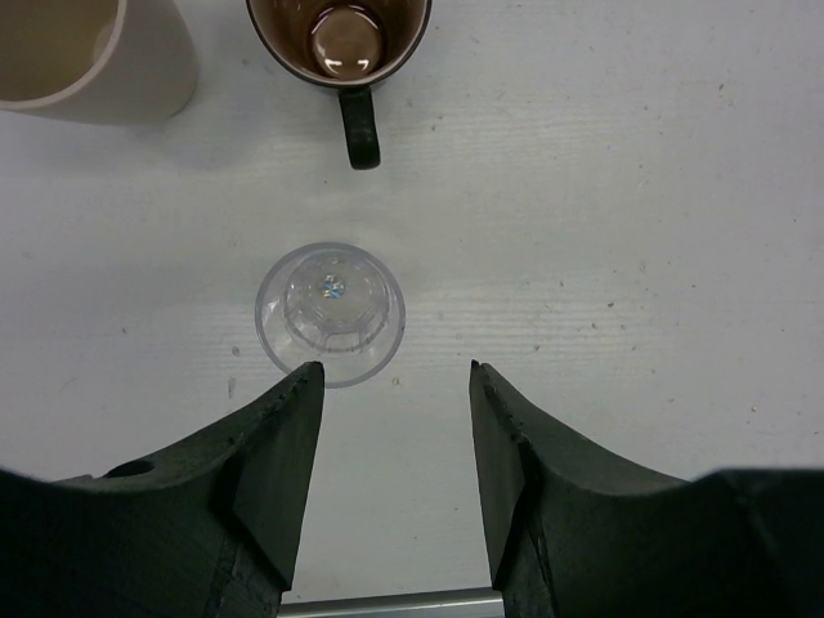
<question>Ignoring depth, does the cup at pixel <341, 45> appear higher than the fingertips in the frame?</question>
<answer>Yes.</answer>
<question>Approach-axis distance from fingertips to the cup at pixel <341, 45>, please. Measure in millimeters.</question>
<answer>Approximately 188 mm.</answer>
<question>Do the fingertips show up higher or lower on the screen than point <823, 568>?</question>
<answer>The fingertips are higher in the frame.</answer>
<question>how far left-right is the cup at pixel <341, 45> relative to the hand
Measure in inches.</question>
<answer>My estimate is 1.2 in to the left.</answer>
